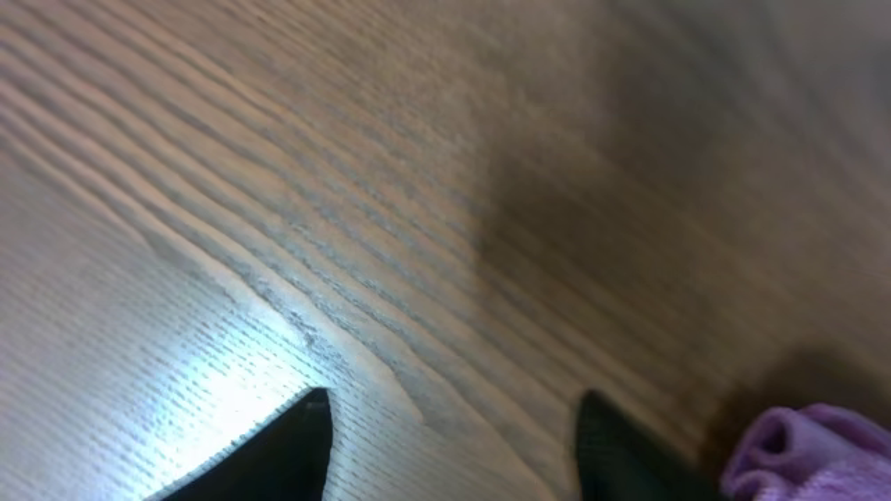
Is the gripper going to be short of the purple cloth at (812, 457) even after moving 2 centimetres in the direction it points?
Yes.
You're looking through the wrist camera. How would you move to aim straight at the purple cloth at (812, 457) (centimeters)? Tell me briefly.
Adjust 13.8 centimetres to the right and 7.2 centimetres down.
